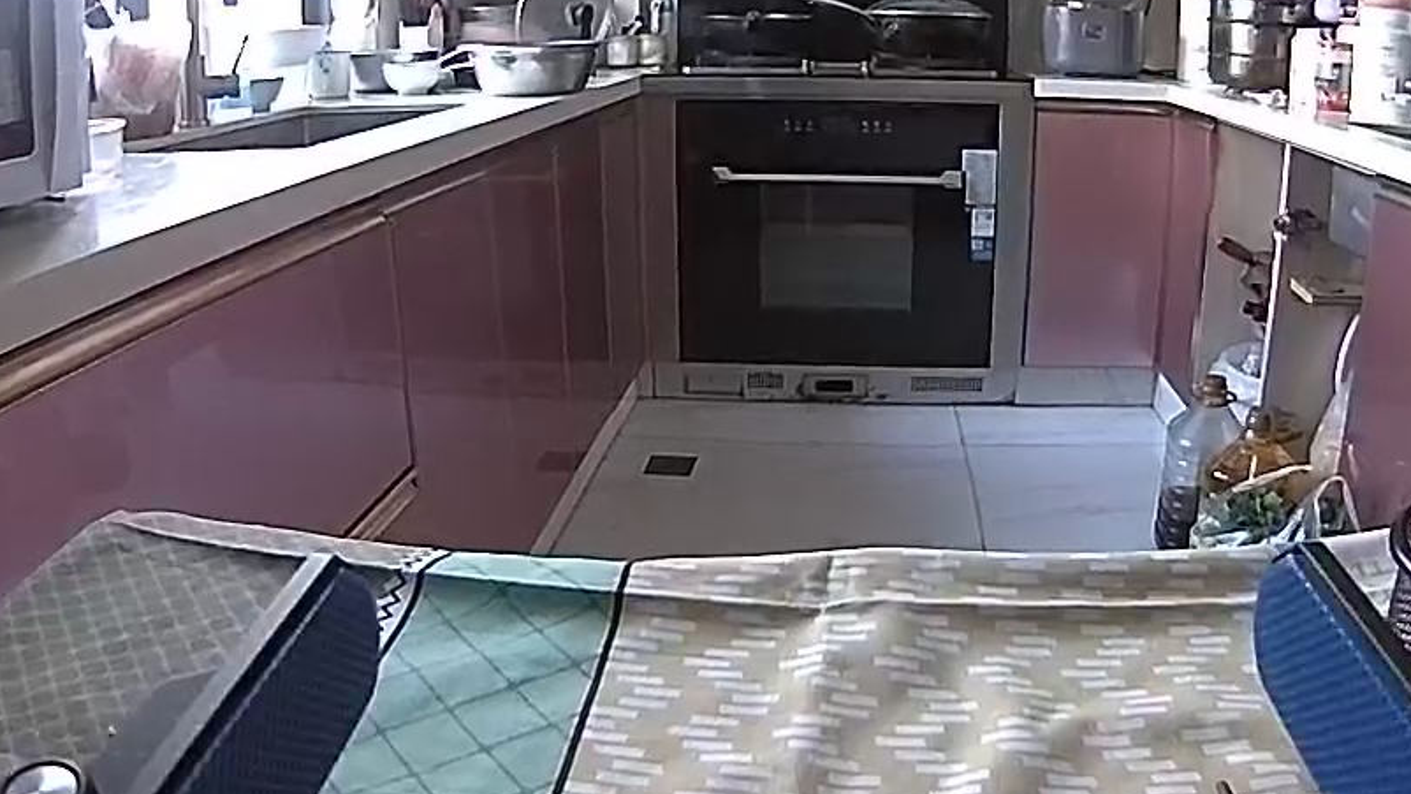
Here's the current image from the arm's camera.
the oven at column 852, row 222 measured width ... 0.8 m.
